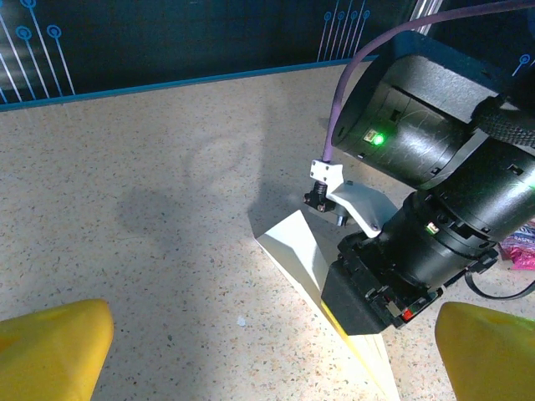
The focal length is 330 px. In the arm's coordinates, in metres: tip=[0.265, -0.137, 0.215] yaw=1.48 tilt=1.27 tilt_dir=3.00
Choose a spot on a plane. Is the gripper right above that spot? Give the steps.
Plane: at (294, 249)
Where the gripper would land: below the picture
Gap right in the picture ≈ 0.053 m
Gap up in the picture ≈ 0.174 m
Picture right, in the arm's axes = (cos(yaw), sin(yaw)) = (cos(1.48), sin(1.48)) = (0.091, 0.996)
Picture up, in the arm's axes = (-sin(yaw), cos(yaw)) = (-0.996, 0.091)
Move = gap right * picture right + gap up * picture up = 0.053 * (0.091, 0.996) + 0.174 * (-0.996, 0.091) = (-0.168, 0.069) m
New position = tip + move = (0.265, -0.137) + (-0.168, 0.069) = (0.097, -0.068) m
Distance to move = sqrt((-0.168)^2 + 0.069^2) = 0.182 m
Lined up (within 0.02 m)? 0.182 >= 0.02, so no
